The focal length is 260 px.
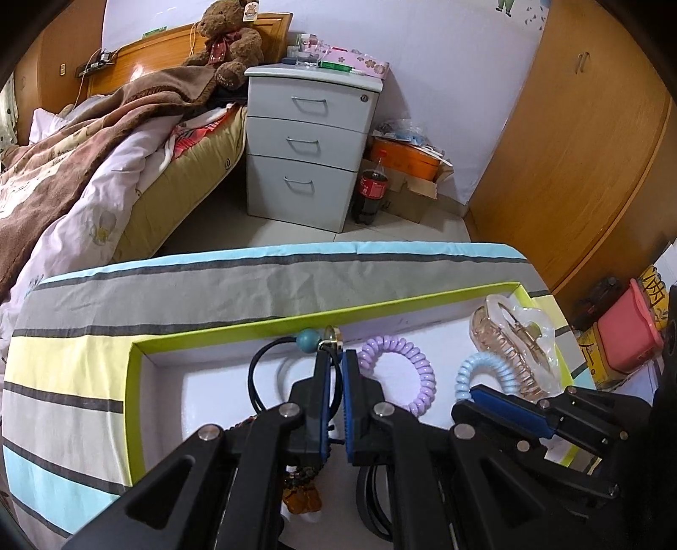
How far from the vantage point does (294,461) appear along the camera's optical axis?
0.07m

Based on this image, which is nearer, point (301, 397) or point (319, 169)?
point (301, 397)

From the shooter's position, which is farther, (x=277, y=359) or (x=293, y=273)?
(x=293, y=273)

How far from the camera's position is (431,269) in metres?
0.22

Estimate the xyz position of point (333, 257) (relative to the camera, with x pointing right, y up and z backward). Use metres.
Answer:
(-0.001, 0.026, -0.202)

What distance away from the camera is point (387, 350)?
15.8 centimetres

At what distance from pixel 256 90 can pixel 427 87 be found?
75.2 centimetres

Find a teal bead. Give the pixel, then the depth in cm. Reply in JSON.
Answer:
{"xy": [306, 340], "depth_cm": 13.1}

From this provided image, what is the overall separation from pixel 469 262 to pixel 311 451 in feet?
0.77

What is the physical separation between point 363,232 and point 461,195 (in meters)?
0.66

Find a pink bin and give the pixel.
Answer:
(626,334)

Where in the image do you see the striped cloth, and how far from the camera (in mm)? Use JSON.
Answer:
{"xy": [211, 288], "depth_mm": 165}

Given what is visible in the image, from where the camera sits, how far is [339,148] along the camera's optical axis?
0.72m

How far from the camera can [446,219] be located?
1238 millimetres

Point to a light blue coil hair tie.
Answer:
(474, 364)

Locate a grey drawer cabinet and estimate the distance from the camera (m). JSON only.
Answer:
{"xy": [308, 148], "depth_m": 0.734}

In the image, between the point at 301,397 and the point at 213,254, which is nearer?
the point at 301,397

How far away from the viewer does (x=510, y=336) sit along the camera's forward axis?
0.475ft

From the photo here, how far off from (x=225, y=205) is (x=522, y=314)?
1.08m

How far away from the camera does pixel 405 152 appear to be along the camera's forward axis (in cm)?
91.1

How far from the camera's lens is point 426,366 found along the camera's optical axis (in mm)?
153

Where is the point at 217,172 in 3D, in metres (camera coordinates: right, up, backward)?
(-0.350, 0.354, -0.663)

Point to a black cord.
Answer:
(251,374)
